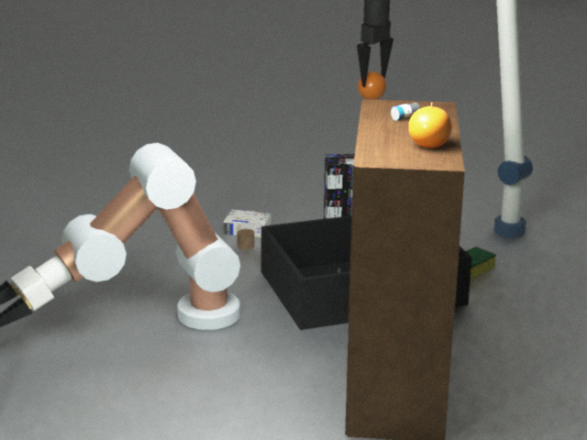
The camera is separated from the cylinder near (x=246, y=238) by 2.8 m.
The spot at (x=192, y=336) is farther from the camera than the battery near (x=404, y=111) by 0.3 m.
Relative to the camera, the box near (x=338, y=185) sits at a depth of 2.8 m.
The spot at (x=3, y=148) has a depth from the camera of 3.5 m.
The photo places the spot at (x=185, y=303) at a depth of 2.4 m.
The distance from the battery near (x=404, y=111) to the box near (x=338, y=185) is 0.8 m.
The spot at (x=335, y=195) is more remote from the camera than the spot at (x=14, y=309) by 0.6 m.
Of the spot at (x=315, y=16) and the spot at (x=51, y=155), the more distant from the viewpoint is the spot at (x=315, y=16).
